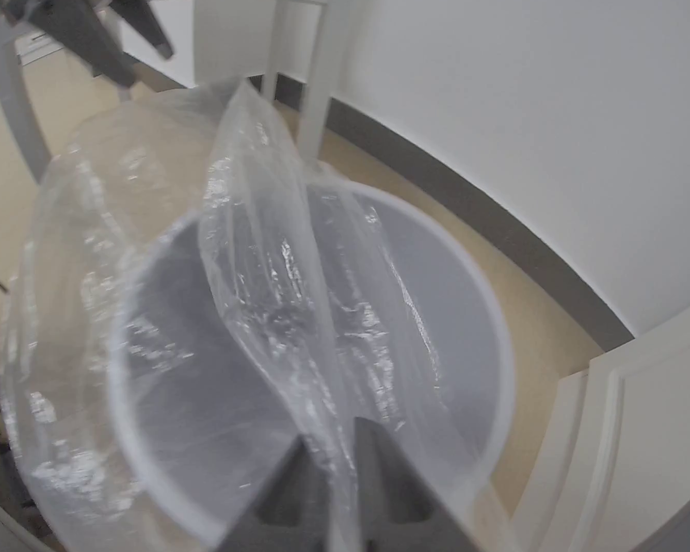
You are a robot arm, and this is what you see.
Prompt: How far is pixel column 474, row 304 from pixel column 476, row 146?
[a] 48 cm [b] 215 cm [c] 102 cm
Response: a

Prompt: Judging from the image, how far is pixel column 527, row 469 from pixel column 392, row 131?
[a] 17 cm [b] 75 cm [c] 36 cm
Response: b

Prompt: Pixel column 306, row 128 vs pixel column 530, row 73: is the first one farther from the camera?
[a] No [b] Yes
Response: a

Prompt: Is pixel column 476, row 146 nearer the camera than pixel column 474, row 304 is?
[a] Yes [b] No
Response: b

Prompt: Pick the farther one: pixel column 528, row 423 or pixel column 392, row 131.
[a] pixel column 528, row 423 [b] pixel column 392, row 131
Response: b

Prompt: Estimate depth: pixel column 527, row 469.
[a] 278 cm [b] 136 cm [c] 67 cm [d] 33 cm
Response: d

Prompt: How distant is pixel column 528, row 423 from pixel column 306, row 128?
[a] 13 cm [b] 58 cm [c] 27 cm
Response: b

